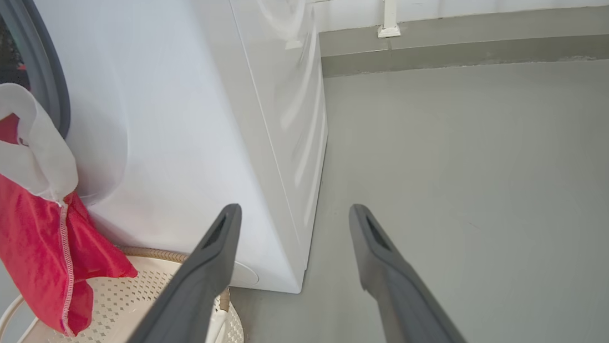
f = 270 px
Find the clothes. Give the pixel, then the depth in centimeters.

column 26, row 218, 27.9cm

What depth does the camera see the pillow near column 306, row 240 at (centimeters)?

There isn't a pillow in this view.

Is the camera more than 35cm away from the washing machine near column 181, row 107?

no

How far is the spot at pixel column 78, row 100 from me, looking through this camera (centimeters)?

21.9cm

